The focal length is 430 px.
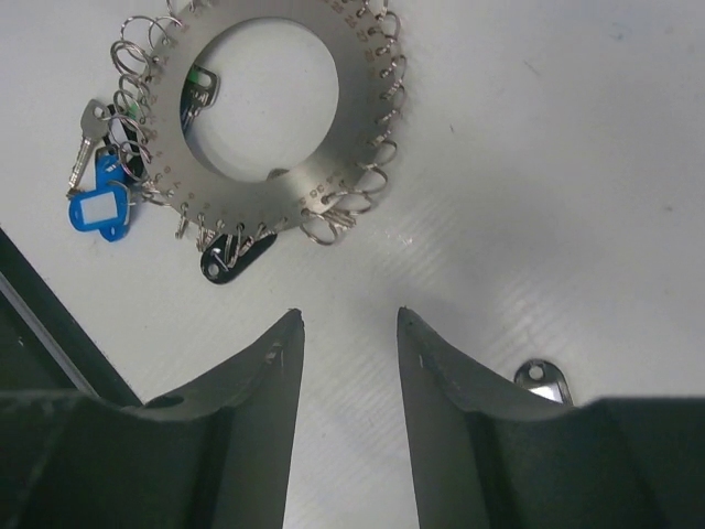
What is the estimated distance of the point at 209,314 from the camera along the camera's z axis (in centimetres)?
23.5

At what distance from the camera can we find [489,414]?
0.064 metres

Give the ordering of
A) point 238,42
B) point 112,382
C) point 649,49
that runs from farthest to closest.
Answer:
1. point 112,382
2. point 238,42
3. point 649,49

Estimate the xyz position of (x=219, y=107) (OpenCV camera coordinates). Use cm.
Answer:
(-7.3, -8.8, 23.2)

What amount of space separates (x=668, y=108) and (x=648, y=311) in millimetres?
86

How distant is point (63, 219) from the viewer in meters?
0.260

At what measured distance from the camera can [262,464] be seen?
0.082m

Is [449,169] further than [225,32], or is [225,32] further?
[225,32]

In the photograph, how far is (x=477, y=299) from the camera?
0.656 feet

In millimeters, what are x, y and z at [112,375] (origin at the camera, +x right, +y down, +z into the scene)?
(-143, 62, 254)

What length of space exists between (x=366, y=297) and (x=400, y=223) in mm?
40

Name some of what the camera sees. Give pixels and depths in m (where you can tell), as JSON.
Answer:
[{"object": "black key", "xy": [234, 254], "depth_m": 0.221}, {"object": "keyring", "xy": [353, 116]}, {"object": "blue key", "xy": [101, 207], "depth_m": 0.243}]

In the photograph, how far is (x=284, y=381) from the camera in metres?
0.104

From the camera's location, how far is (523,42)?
0.636 ft

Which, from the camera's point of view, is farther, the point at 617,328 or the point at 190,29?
the point at 190,29

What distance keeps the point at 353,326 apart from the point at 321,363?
25 millimetres

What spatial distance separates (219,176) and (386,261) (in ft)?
0.310

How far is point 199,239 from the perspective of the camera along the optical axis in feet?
0.743
